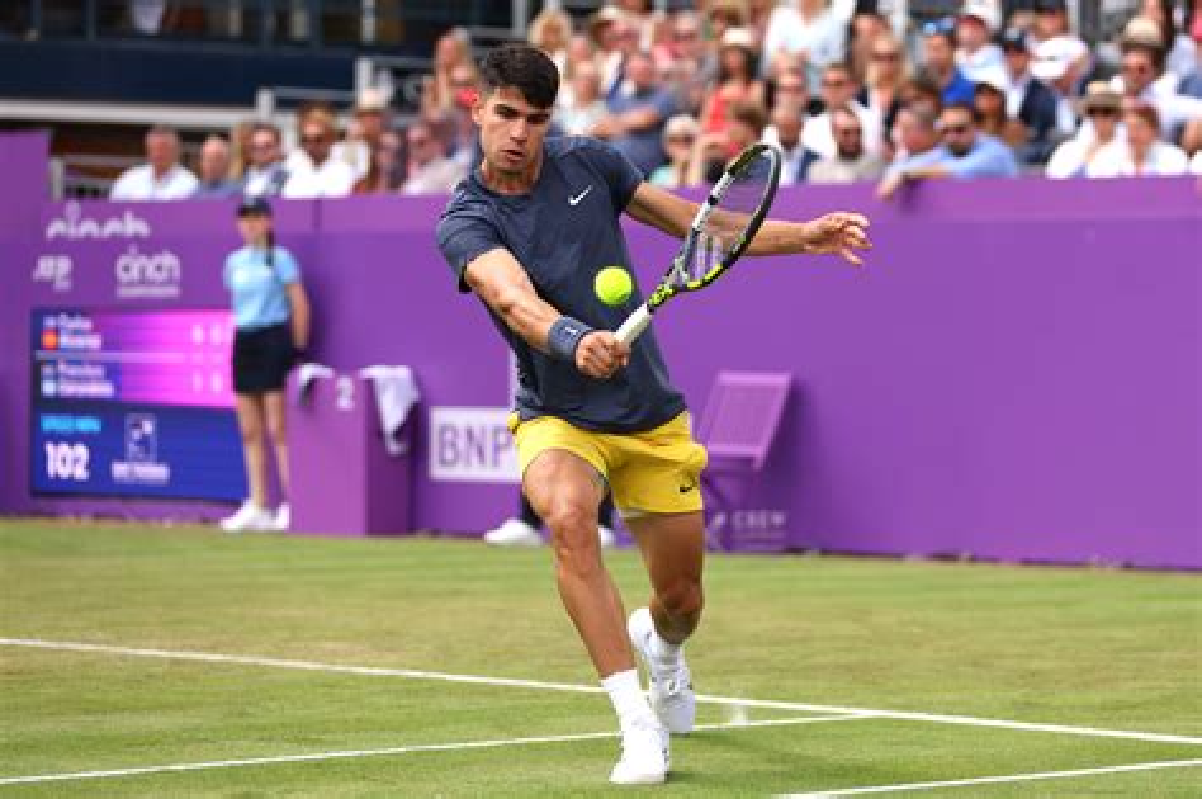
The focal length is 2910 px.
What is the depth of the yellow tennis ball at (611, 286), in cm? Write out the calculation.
Opposite edges: (593, 286), (634, 286)
Real size ~ 12.2 cm
Size in pixels = 634 - 593 = 41 px
Distance = focal length * real size / size in pixels = 2910 * 12.2 / 41 = 865.9 cm
